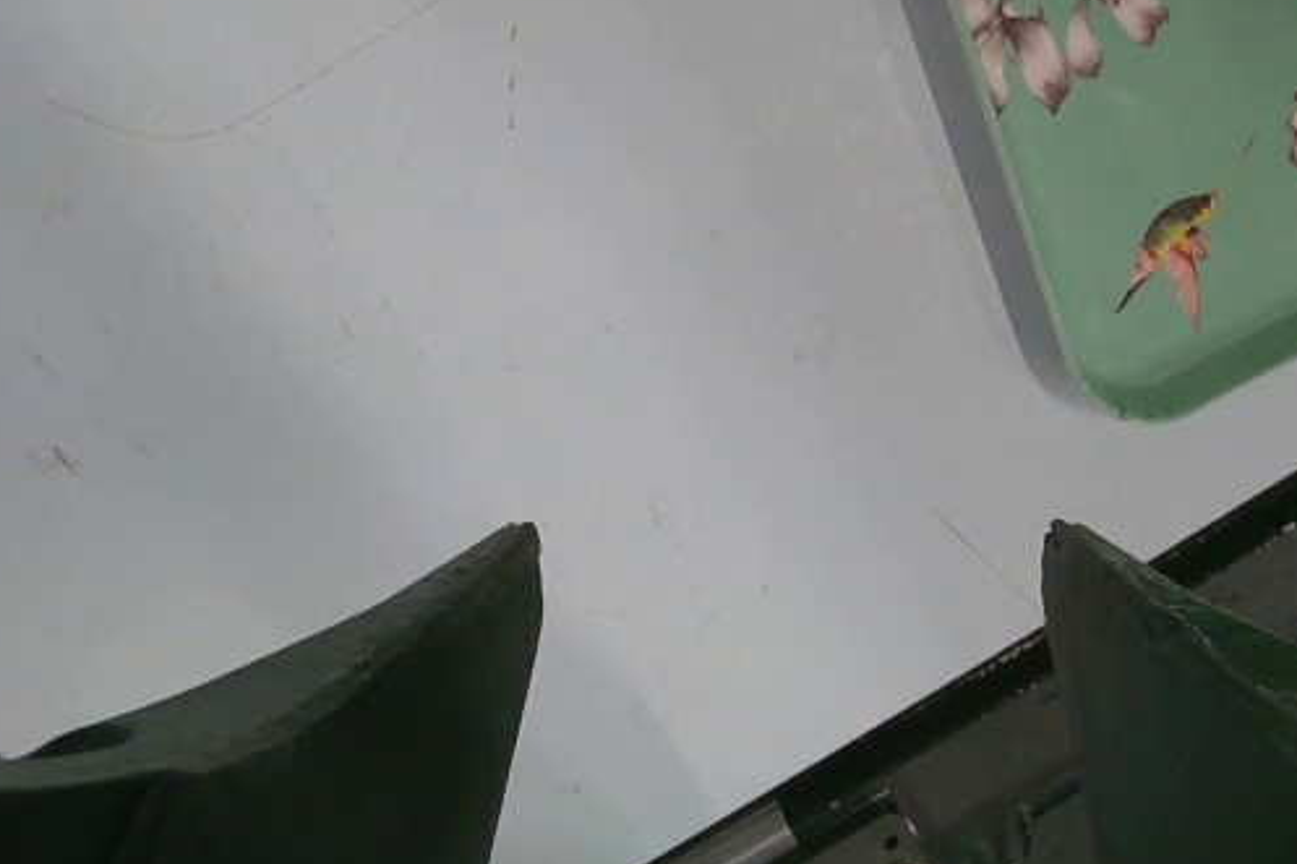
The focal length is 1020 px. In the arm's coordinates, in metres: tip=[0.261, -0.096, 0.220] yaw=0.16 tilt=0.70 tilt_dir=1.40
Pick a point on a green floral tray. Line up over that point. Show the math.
Green floral tray: pixel (1206, 40)
Spot straight below the gripper: (633, 343)
Offset right in the image ≈ 0.214 m
Offset up in the image ≈ 0.105 m
Image right, in the arm's axes = (cos(yaw), sin(yaw)) = (cos(0.16), sin(0.16)) = (0.987, 0.159)
Image up, in the arm's axes = (-sin(yaw), cos(yaw)) = (-0.159, 0.987)
Move = offset right × image right + offset up × image up = 0.214 × (0.987, 0.159) + 0.105 × (-0.159, 0.987) = (0.195, 0.138) m
New position = tip + move = (0.261, -0.096) + (0.195, 0.138) = (0.456, 0.042) m
Distance to move = √(0.195² + 0.138²) = 0.239 m
Lined up already (within 0.02 m)? 0.239 ≥ 0.02, so no
